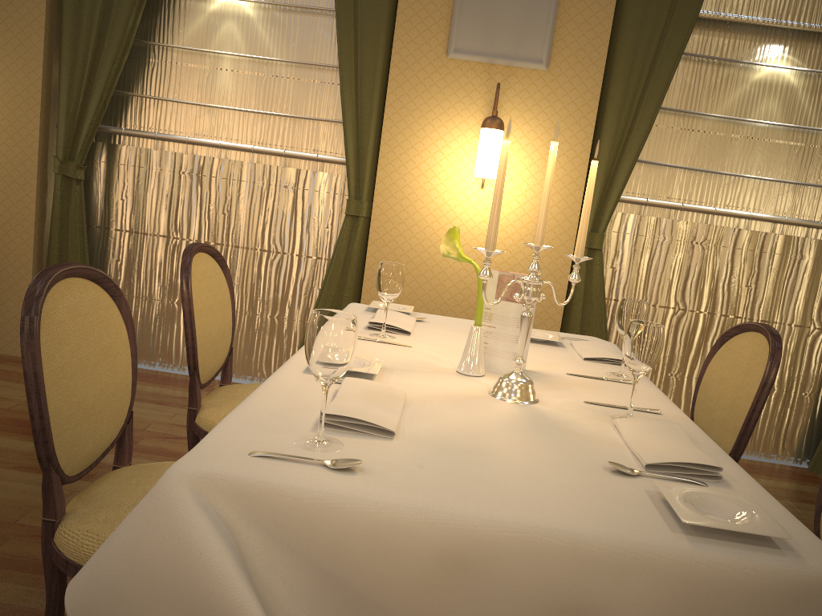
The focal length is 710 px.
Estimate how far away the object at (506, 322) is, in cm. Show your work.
Opposite edges: (508, 271), (495, 373)
Physical size ≈ 27.4 cm
Size in the image = √((508 − 495)² + (373 − 271)²) = 103 px
Distance from the camera = focal length × physical size ÷ size in the image = 710 × 27.4 ÷ 103 = 188.9 cm
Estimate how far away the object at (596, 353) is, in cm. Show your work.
Opposite edges: (571, 345), (622, 353)
Physical size ≈ 17.0 cm
Size in the image = √((622 − 571)² + (353 − 345)²) = 52 px
Distance from the camera = focal length × physical size ÷ size in the image = 710 × 17.0 ÷ 52 = 232.1 cm
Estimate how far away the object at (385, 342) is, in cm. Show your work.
Opposite edges: (357, 337), (411, 345)
Physical size ≈ 16.1 cm
Size in the image = √((411 − 357)² + (345 − 337)²) = 55 px
Distance from the camera = focal length × physical size ÷ size in the image = 710 × 16.1 ÷ 55 = 207.8 cm
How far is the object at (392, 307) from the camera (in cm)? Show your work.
Opposite edges: (369, 303), (413, 310)
Physical size ≈ 16.5 cm
Size in the image = √((413 − 369)² + (310 − 303)²) = 45 px
Distance from the camera = focal length × physical size ÷ size in the image = 710 × 16.5 ÷ 45 = 260.3 cm
